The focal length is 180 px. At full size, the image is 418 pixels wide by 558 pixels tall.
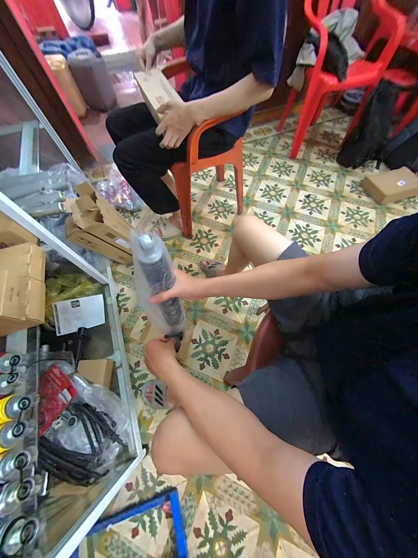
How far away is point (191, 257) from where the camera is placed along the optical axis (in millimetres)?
1111

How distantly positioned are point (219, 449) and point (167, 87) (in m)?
1.10

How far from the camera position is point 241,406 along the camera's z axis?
352 mm

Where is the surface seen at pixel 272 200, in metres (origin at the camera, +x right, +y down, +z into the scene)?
(0.445, -0.546, 1.286)

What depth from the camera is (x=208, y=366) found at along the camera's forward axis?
864 mm

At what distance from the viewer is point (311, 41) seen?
3.660ft

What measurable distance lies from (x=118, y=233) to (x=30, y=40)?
1.26 metres

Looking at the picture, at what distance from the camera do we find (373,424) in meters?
0.35

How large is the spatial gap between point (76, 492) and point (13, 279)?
677 millimetres

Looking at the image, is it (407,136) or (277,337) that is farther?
(407,136)

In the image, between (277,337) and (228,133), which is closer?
(277,337)

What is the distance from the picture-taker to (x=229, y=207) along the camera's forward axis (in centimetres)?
126.6

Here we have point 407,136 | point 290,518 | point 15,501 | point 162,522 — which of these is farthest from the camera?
point 407,136

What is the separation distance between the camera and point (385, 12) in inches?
47.46

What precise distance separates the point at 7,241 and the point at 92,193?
0.44 meters

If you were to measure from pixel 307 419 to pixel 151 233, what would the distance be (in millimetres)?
1160

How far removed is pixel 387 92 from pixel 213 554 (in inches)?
98.91

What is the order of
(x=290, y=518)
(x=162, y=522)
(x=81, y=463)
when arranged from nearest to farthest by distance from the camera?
(x=290, y=518), (x=81, y=463), (x=162, y=522)

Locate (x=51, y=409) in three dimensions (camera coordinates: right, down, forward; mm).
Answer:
(-536, 442, 628)

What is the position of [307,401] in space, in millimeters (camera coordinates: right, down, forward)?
(219, 273, 410)

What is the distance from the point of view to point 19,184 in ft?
2.11

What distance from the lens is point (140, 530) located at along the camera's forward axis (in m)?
0.66
